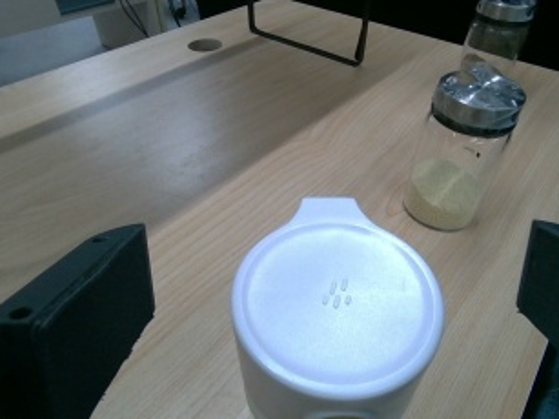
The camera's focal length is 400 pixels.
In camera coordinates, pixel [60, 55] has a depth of 196.9 cm.
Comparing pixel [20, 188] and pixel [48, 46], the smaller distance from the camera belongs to pixel [20, 188].
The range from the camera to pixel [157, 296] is 29.5 cm.
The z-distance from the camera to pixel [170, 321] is 27.9 cm.
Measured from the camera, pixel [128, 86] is 55.1 cm away.
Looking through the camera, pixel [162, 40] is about 67.6 cm away.
